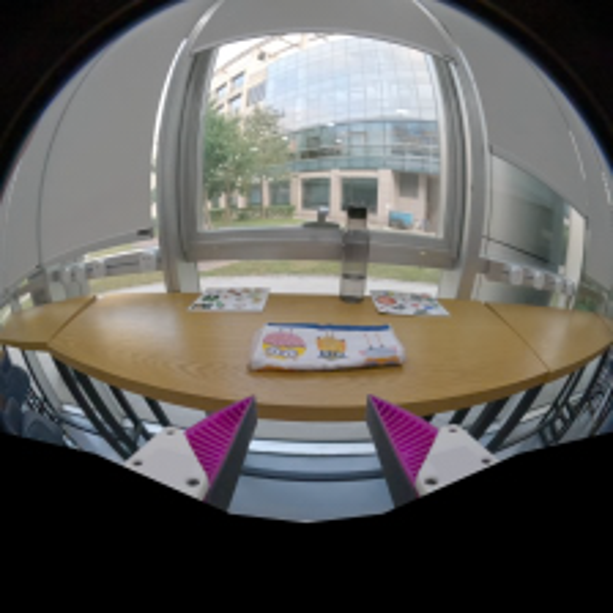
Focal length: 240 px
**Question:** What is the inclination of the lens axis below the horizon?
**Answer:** 26 deg

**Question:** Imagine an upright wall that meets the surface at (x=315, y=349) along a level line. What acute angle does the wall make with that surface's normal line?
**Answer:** 1 deg

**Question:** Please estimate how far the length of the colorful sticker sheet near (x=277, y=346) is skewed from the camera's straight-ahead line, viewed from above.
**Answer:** 88 deg

